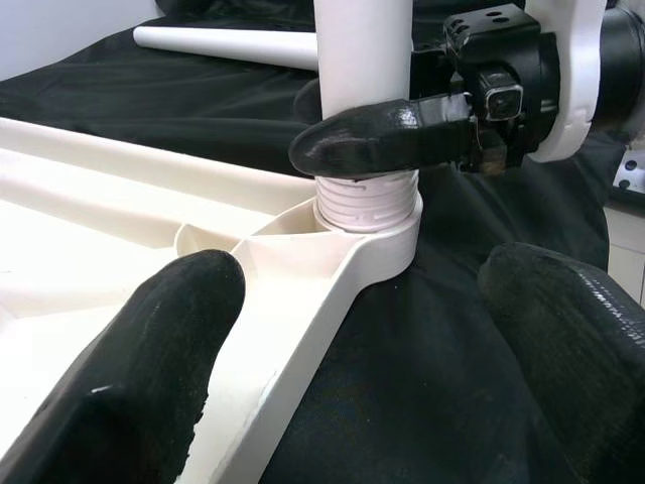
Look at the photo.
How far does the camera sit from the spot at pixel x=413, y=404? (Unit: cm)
18 cm.

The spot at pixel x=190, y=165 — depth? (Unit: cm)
25 cm.

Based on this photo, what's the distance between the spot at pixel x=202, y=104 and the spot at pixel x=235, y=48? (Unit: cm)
8 cm.

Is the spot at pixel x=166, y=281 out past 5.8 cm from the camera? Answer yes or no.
Yes.

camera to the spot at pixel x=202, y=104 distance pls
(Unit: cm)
40 cm.

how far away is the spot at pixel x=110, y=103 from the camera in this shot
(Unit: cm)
42 cm.

